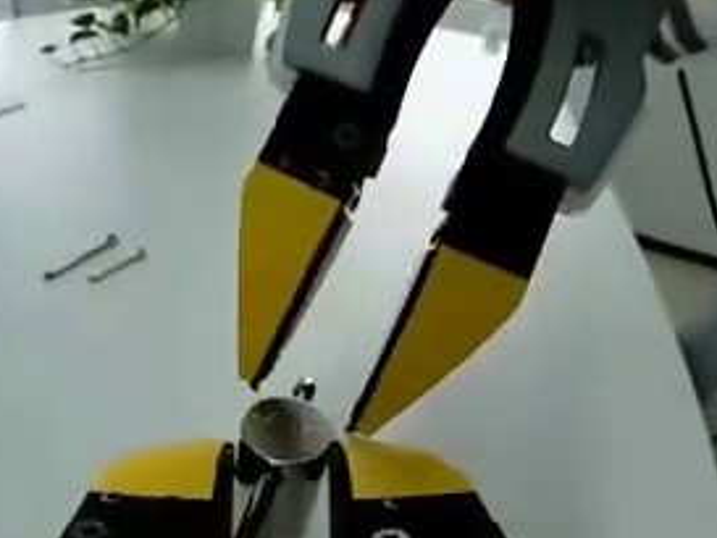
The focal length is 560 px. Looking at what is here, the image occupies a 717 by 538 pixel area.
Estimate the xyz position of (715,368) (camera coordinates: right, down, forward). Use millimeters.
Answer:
(205, 62, 266)

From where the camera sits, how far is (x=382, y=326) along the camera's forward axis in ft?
0.86

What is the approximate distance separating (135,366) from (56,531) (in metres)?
0.08

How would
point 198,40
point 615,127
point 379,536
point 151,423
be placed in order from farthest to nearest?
point 198,40 → point 151,423 → point 615,127 → point 379,536

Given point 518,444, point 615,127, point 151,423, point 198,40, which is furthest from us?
point 198,40

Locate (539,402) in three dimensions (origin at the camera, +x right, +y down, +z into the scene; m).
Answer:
(0.080, 0.059, 0.229)

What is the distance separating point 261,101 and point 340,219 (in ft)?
1.66

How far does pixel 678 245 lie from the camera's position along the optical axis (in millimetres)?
2323

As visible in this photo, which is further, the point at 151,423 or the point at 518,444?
the point at 518,444

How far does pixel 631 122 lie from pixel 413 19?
0.05 metres

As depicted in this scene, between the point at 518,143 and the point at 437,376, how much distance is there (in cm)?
5.0

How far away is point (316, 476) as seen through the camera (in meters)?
0.12

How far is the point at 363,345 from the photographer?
0.25 m

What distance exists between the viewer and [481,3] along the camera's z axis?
2.15 m

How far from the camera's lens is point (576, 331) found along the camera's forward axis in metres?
0.28

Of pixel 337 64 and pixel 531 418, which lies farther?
pixel 531 418

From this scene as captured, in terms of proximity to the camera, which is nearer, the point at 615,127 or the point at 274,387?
the point at 615,127

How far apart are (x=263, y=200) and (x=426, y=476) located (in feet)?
0.20

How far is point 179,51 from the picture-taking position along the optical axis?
2.562ft

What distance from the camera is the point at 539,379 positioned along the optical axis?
0.800 feet

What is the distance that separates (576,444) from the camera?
0.21 meters

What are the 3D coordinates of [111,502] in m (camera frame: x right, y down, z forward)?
(-0.038, 0.039, 0.077)

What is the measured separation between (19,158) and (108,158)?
0.07 m
